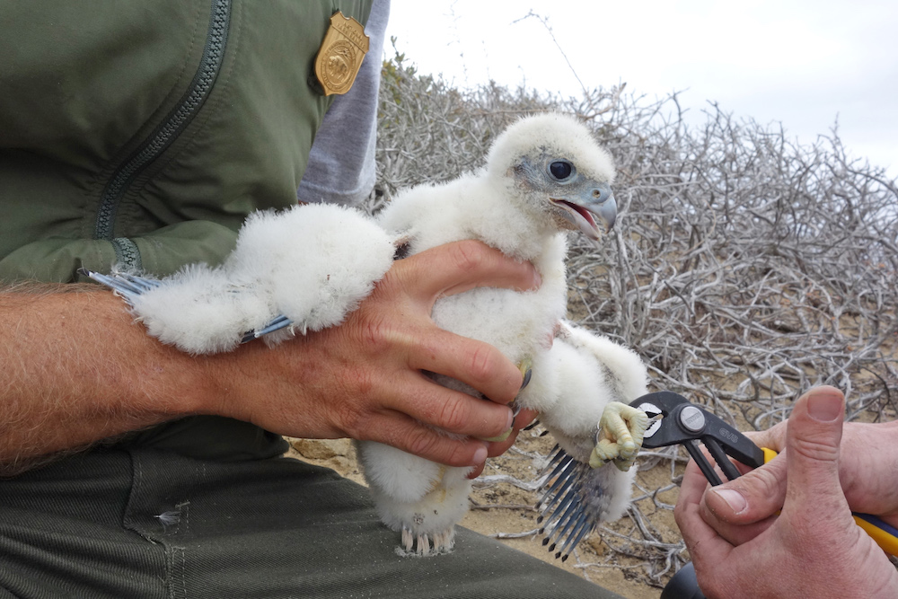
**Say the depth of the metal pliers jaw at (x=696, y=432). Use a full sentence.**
The depth at the metal pliers jaw at (x=696, y=432) is 0.446 m.

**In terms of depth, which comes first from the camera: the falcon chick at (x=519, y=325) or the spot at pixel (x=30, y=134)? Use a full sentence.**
Of the falcon chick at (x=519, y=325) and the spot at pixel (x=30, y=134), the shallower in depth is the spot at pixel (x=30, y=134).

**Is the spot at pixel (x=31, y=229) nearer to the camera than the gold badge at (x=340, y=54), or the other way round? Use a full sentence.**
Comparing the gold badge at (x=340, y=54) with the spot at pixel (x=31, y=229), the nearer to the camera is the spot at pixel (x=31, y=229).

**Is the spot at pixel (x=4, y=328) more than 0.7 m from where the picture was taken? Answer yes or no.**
no

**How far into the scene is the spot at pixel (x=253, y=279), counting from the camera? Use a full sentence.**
The camera is separated from the spot at pixel (x=253, y=279) by 0.406 m.

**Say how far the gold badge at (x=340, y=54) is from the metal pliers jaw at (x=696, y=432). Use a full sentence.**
The 3D distance between the gold badge at (x=340, y=54) and the metal pliers jaw at (x=696, y=432) comes to 0.273 m.

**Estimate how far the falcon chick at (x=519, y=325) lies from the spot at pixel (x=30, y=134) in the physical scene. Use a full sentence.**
Between the spot at pixel (x=30, y=134) and the falcon chick at (x=519, y=325), the distance is 0.245 m.

